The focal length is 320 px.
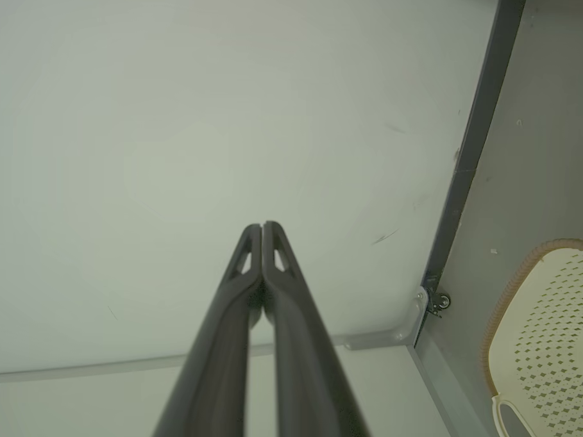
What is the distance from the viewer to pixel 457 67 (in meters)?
0.557

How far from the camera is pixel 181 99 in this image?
1.589 ft

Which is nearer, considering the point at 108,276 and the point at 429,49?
the point at 429,49

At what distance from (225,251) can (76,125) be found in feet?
1.195

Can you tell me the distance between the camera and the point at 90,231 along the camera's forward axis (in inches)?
22.96

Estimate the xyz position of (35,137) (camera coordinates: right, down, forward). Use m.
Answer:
(-0.416, -0.134, 0.463)

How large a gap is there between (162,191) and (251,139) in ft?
0.625

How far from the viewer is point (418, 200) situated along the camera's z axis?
706 mm

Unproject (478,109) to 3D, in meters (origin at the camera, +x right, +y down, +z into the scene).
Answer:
(0.326, -0.193, 0.607)

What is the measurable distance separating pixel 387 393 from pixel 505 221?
0.479m

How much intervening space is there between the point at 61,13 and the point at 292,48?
12.71 inches

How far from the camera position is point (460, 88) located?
58.0 centimetres

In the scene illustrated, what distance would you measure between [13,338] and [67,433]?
27.0cm

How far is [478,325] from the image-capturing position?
73.6cm

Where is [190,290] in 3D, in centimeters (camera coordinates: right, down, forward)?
(-23.9, 17.1, 72.9)

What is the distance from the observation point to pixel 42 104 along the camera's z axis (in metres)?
0.440

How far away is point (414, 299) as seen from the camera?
0.854m

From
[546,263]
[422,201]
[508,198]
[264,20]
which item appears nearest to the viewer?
[546,263]

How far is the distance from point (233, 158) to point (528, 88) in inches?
19.02

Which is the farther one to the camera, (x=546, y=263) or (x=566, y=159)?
(x=566, y=159)

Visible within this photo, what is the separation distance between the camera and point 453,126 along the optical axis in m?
0.620

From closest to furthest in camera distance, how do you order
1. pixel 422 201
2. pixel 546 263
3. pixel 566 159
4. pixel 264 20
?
pixel 546 263 < pixel 264 20 < pixel 566 159 < pixel 422 201

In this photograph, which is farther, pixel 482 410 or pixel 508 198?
pixel 482 410
